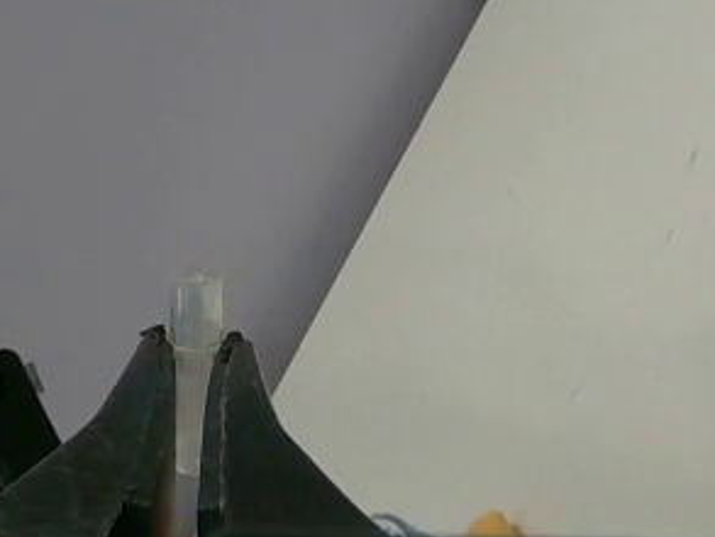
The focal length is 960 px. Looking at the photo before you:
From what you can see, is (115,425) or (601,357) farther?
(601,357)

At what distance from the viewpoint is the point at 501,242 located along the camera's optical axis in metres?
0.678

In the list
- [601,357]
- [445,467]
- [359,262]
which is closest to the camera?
[601,357]

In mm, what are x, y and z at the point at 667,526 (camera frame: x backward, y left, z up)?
(-471, -143, -120)

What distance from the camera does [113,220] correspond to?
0.744 m

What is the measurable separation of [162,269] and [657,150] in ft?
1.256

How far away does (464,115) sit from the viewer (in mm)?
809

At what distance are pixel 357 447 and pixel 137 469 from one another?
1.919 ft

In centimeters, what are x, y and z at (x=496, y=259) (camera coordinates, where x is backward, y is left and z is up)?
(-67.2, -9.3, 0.6)

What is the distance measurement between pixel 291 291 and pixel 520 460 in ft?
1.092

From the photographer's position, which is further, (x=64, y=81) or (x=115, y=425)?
(x=64, y=81)

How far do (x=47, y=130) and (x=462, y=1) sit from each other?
43.9 cm

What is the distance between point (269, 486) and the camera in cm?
8.9

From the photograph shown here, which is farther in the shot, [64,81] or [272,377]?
[272,377]

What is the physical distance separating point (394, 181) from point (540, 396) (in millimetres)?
307

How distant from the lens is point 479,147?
76.6 centimetres

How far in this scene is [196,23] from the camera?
782 millimetres

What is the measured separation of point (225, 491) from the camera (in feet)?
0.285

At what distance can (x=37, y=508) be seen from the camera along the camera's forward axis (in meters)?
0.081

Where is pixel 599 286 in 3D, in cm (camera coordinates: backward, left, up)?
(-58.9, -14.1, -1.0)

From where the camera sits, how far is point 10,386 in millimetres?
224

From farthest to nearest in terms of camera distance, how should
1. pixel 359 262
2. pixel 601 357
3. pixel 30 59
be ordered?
1. pixel 359 262
2. pixel 30 59
3. pixel 601 357

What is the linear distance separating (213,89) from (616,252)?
1.200ft
